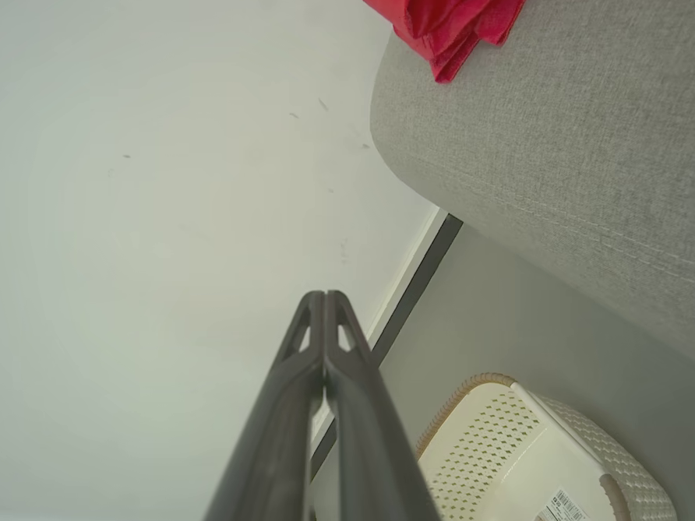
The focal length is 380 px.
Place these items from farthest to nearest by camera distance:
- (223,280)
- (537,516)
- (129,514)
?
(129,514) → (223,280) → (537,516)

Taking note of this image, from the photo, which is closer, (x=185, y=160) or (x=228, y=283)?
(x=185, y=160)

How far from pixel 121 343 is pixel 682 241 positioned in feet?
2.618

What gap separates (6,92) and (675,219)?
0.713m

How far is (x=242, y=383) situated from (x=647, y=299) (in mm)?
754

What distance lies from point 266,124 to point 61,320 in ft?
1.628

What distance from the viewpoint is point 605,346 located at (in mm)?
459

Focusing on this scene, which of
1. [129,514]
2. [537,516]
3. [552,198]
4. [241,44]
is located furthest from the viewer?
[129,514]

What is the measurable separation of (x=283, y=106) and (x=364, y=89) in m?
0.124

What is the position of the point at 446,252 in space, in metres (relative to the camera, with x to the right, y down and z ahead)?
(0.197, -0.016, 0.767)

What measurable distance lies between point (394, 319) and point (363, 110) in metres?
0.412

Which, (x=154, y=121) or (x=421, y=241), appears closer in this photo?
(x=154, y=121)

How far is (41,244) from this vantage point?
23.29 inches

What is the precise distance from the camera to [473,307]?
0.674 meters

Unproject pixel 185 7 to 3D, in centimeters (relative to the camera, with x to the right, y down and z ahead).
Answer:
(-21.1, -32.9, 50.9)

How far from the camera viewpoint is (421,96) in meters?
0.337

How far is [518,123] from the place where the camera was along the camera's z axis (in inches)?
9.12

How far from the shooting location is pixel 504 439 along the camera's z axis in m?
0.494

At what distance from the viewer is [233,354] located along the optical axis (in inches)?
29.91

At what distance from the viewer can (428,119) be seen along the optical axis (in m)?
0.327

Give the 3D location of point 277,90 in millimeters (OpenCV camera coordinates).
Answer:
(-102, -249, 577)

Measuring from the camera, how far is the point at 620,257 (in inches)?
7.34

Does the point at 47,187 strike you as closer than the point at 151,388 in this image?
Yes
